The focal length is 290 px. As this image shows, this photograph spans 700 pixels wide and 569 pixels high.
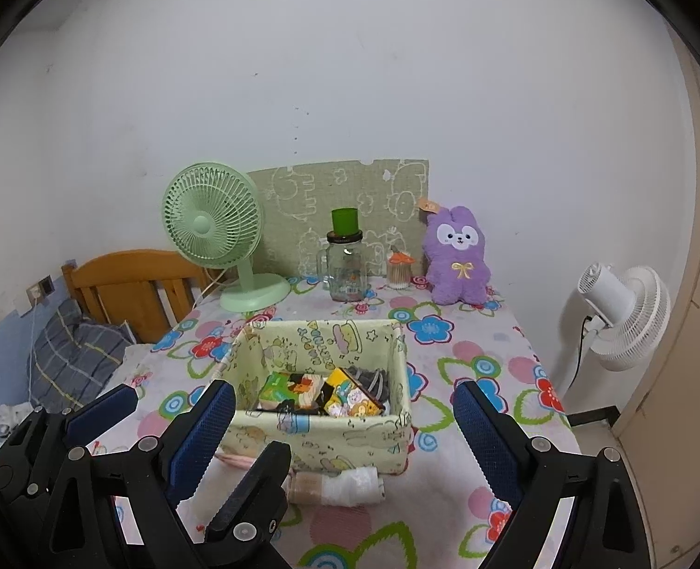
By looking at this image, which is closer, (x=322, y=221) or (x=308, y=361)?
(x=308, y=361)

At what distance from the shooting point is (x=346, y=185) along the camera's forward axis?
635 millimetres

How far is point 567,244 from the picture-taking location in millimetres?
602

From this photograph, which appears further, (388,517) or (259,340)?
(259,340)

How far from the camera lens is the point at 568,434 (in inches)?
9.43

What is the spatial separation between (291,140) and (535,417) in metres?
0.703

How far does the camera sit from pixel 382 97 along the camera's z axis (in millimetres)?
536

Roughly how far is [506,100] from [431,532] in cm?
77.7

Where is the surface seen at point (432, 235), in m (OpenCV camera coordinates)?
(0.173, -0.105, 0.583)

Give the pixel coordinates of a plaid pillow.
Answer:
(76, 353)

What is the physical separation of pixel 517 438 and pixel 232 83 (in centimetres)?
80.3

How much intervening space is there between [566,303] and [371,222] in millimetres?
617

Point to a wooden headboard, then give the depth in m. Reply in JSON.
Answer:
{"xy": [132, 288], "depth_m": 0.805}

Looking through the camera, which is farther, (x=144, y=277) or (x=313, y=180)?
(x=144, y=277)

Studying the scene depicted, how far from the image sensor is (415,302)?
572mm

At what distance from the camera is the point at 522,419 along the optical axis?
0.281 metres

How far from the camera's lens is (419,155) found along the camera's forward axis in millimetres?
584

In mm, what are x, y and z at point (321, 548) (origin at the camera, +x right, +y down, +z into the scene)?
(-24, 232, 172)

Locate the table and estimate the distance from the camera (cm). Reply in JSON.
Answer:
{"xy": [462, 456], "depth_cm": 25.2}

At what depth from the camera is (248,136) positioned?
0.603 m
